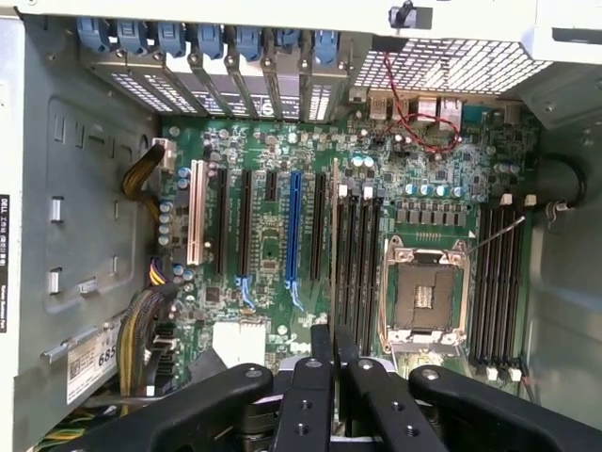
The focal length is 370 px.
**Question:** Report the depth value at the CPU socket located at (423, 292). [centimeters] Number only.
**Answer:** 31.8

**Question:** Is pixel (454, 92) out past 40 centimeters from the camera?
**Answer:** No

**Question:** what is distance of pixel (431, 407) to the camera
[centimeters] Number only.
**Answer:** 9.9

**Question:** Which one is closer up, pixel (210, 76) or pixel (299, 21)?
**Answer:** pixel (299, 21)

**Question:** Estimate the camera's range to pixel (293, 380). [centimeters] Number only.
**Answer:** 9.9

**Question:** So is pixel (418, 250) further from the camera than 70 centimeters, would you say?
**Answer:** No

**Question:** How far off is pixel (127, 368) from whoever took this picture? [centimeters] Number only.
**Answer:** 23.7

